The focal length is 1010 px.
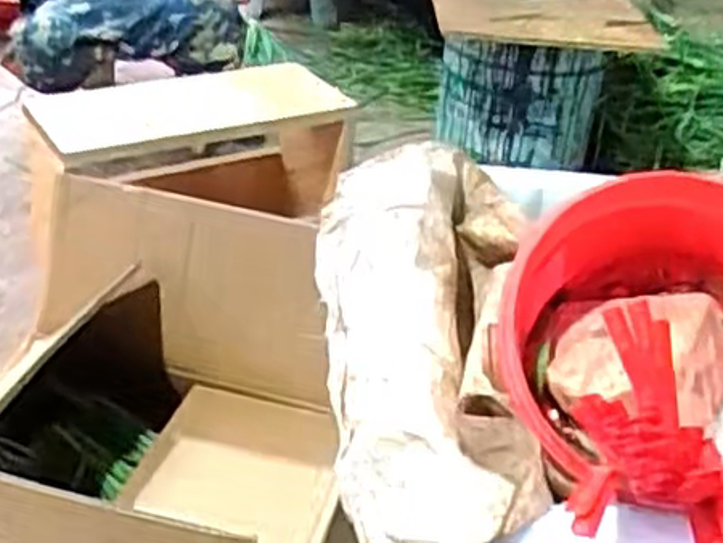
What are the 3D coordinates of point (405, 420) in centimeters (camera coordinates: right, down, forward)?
(2.9, 9.9, 68.9)

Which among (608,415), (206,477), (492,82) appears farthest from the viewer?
(492,82)

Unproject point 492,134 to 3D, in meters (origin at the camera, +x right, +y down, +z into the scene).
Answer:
(0.223, -0.235, 1.720)

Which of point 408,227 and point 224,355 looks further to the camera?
point 224,355

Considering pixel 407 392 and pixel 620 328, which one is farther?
pixel 407 392

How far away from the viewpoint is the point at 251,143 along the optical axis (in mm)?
1191

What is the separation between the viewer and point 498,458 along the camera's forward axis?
0.650 m

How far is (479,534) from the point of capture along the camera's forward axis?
0.615 metres

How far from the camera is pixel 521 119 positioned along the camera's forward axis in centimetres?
167.8

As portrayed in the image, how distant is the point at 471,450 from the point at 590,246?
0.588 feet

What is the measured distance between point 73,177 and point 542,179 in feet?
1.462

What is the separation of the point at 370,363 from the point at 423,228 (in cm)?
16.3

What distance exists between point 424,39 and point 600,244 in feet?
4.647

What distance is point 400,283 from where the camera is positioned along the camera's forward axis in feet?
2.708

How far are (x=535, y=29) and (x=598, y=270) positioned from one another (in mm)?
793

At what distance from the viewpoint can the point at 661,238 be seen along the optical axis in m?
0.722

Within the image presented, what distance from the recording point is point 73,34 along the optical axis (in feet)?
4.740

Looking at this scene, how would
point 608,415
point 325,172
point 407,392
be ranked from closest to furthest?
point 608,415
point 407,392
point 325,172

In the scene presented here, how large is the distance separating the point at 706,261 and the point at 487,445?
0.222 metres

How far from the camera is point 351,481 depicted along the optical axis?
27.70 inches

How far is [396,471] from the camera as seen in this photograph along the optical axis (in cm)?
67.4

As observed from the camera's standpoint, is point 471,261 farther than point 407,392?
Yes

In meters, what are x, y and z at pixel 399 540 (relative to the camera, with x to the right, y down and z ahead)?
(0.023, 0.166, 0.647)
